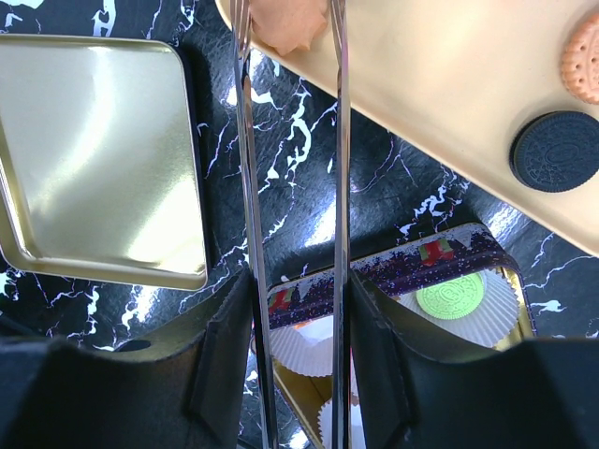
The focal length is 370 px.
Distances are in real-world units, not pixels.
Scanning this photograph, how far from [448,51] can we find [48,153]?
0.282 meters

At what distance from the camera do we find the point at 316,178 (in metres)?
0.245

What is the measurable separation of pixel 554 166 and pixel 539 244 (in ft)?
0.193

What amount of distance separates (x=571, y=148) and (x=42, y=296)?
1.386 feet

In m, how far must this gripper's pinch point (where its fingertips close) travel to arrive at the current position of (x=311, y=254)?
0.121

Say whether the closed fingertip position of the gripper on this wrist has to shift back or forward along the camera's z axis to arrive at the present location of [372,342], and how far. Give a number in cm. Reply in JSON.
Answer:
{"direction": "back", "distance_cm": 5.7}

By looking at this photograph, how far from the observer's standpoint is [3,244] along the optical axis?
29.2cm

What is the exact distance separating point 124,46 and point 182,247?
14.2cm

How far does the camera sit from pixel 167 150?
252mm

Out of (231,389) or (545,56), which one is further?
(545,56)

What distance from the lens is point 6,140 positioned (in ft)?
0.888

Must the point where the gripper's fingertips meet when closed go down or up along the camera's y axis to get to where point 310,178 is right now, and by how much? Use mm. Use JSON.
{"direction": "up", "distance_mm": 53}

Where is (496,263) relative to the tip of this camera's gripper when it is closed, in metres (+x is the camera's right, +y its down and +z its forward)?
(0.105, -0.001, 0.045)

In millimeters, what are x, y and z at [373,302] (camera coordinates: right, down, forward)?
(20, 21, 104)

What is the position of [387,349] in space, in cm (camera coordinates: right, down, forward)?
(1.8, 2.5, 7.6)

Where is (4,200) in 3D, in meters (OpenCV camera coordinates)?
(-0.238, -0.022, 0.289)

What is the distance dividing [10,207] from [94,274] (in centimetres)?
8.5

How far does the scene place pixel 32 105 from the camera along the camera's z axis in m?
0.256

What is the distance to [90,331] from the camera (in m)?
0.341

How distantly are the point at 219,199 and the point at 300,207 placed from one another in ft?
0.194

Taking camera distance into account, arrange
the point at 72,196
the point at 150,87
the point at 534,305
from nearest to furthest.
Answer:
the point at 150,87
the point at 534,305
the point at 72,196

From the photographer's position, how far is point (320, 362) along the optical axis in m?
0.273

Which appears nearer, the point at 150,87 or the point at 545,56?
the point at 545,56

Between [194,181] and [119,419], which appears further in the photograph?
[194,181]

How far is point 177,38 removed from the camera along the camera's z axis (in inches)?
8.79

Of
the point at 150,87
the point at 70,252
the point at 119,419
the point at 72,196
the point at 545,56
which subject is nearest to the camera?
the point at 119,419

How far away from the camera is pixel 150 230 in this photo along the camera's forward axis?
281mm
